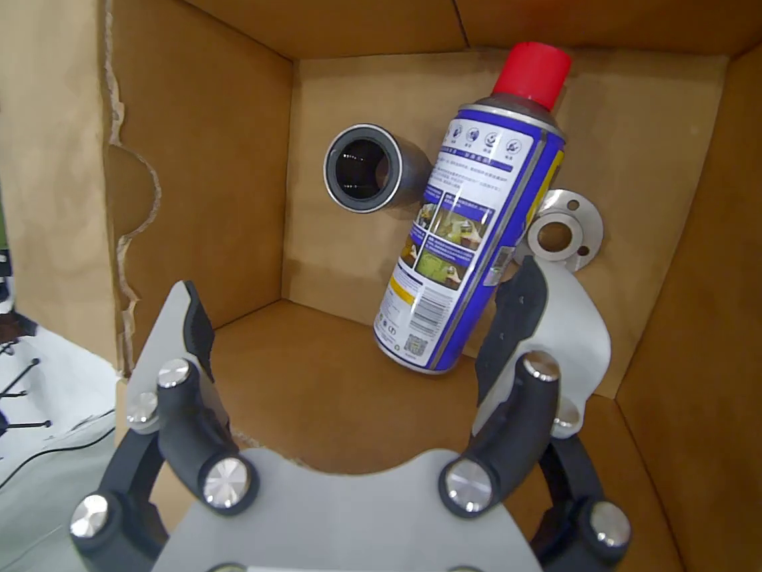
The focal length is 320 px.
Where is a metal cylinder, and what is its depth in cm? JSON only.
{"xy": [373, 170], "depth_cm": 22.7}
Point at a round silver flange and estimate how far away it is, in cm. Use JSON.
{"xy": [563, 211], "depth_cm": 19.8}
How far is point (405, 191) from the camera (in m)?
0.189
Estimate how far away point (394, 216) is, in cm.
25.6
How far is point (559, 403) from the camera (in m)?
0.071
